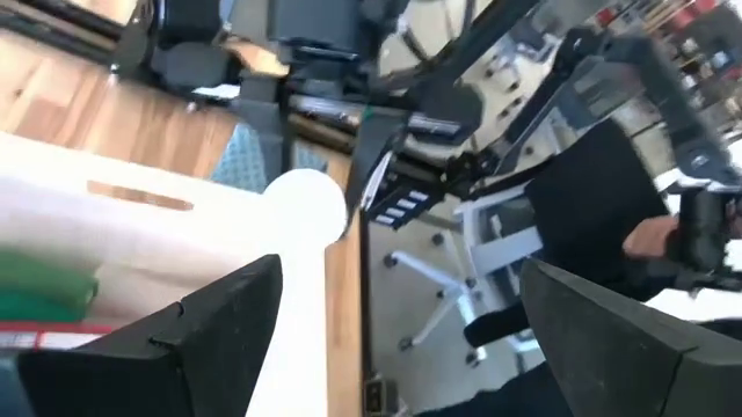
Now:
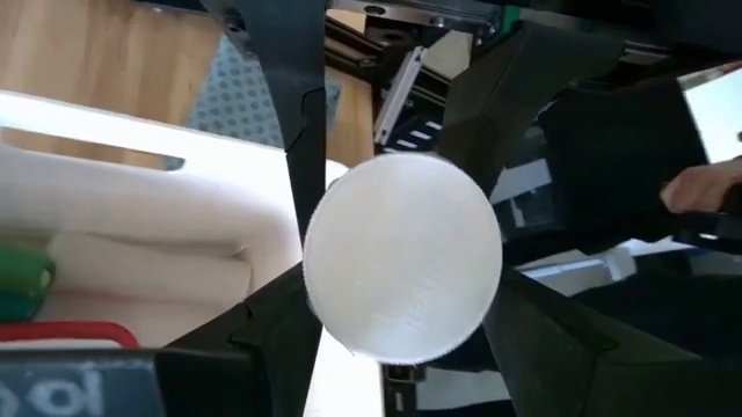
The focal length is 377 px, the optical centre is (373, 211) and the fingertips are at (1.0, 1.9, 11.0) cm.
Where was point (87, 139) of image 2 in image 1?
[136, 187]
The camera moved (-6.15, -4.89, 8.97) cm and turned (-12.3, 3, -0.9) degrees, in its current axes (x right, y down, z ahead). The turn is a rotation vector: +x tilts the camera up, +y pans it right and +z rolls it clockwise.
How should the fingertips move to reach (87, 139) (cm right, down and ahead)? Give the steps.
In image 1: (136, 187)
Lens distortion: small
With the camera's turn undone = (136, 187) rotated by (12.3, -3, 0.9) degrees = (98, 97)
Parallax in y = 97 − 139 = -42 px
Pixels from centre = 97 − 211 = -114 px
Depth = (focal length × move down − pixels from centre × move ahead) ÷ parallax = (377 × (-4.89) − (-114) × 8.97) ÷ (-42) = (-1843.53 − (-1022.58)) ÷ (-42) = -820.95 ÷ (-42) = 19.5 cm
Right of the camera ≈ -15.0 cm
Down from the camera ≈ -3.8 cm
From the fingertips = (right, down, depth) − fingertips = (-15.0, -3.8, 19.5) − (1.0, 1.9, 11.0) = (-16.0, -5.7, 8.5) cm
Between the fingers? no
